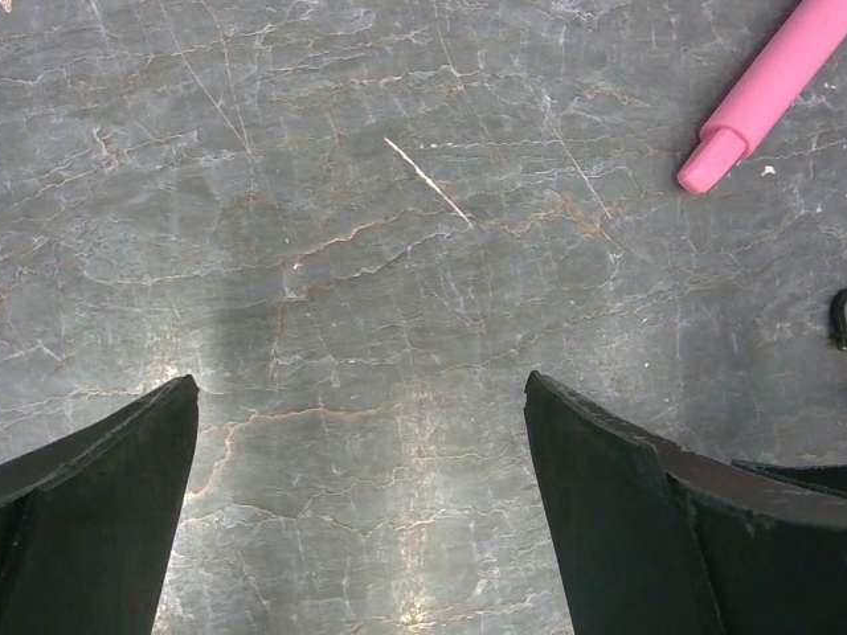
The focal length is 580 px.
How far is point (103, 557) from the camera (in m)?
0.094
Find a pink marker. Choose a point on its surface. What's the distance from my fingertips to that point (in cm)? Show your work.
Where the fingertips would meet: pixel (362, 390), depth ≈ 14.9 cm
Pink marker: pixel (815, 29), depth ≈ 33.8 cm
Ahead = object depth − fingertip depth = 33.8 − 14.9 = 18.9 cm
Right of the fingertips ≈ 26.7 cm
Down from the fingertips ≈ -19.1 cm
Straight-line distance = √(ahead² + right² + down²) = √(18.9² + 26.7² + (-19.1)²) = 37.9 cm
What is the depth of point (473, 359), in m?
0.326
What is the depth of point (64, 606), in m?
0.082
